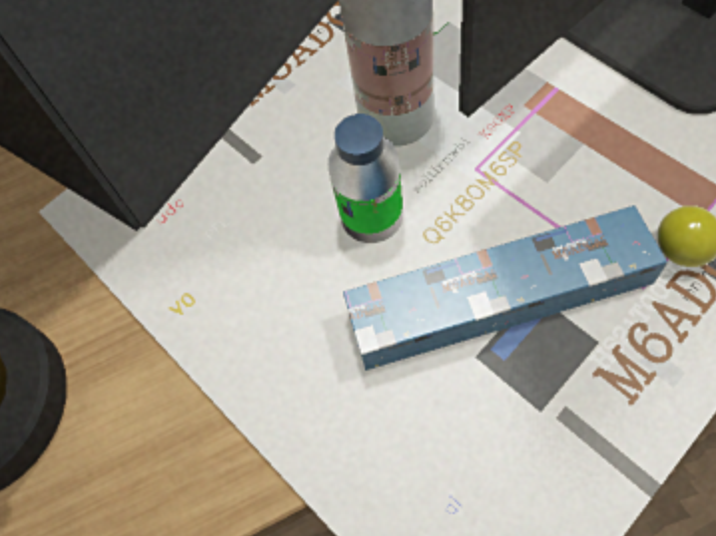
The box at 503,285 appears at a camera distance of 47.3 cm.
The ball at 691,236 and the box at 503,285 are 12.1 cm apart.
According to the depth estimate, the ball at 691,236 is 47.2 cm from the camera.
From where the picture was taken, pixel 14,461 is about 47.0 cm away.
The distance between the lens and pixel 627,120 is 55.5 cm.
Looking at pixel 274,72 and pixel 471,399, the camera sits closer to pixel 471,399.
